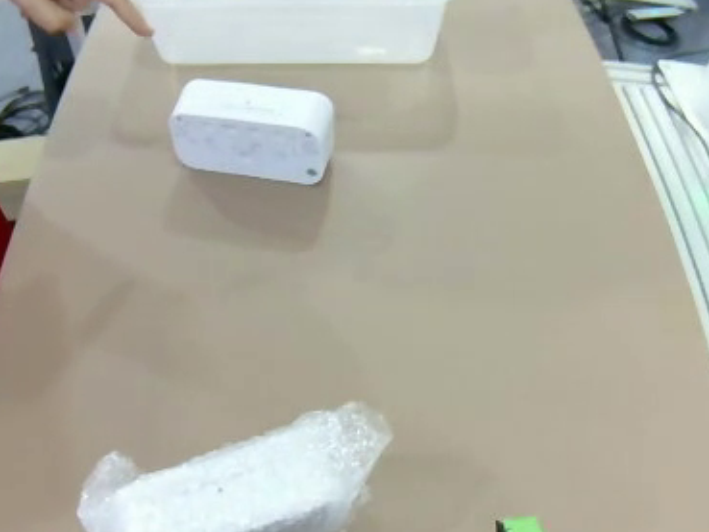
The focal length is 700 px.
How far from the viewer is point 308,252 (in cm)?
57.2

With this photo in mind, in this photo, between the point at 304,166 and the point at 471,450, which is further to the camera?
the point at 304,166

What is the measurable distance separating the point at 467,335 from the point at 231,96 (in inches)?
11.01

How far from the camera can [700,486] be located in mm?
455

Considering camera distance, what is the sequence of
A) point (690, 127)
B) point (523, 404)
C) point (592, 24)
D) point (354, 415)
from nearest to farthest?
point (354, 415) → point (523, 404) → point (690, 127) → point (592, 24)

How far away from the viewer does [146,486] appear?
0.364m

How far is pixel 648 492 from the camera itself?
45.3 cm

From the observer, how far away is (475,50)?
754 millimetres

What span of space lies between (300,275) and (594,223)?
0.267 metres

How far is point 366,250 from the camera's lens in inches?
22.60

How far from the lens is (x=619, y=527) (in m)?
0.437

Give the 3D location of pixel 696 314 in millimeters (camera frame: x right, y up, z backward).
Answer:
(293, -34, -550)

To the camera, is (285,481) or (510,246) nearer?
(285,481)

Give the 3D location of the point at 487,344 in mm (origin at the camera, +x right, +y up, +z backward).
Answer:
(101, -58, -524)

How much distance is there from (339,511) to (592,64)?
1.957 ft

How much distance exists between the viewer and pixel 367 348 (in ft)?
1.699

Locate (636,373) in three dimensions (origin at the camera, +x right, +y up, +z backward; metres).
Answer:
(0.222, -0.079, -0.512)

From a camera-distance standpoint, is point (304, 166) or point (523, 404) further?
point (304, 166)

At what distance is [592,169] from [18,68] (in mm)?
2165

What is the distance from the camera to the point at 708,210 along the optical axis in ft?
2.674

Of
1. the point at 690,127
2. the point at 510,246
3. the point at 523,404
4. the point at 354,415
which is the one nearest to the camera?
the point at 354,415

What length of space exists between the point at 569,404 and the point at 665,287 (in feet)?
0.509

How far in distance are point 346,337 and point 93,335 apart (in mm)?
198
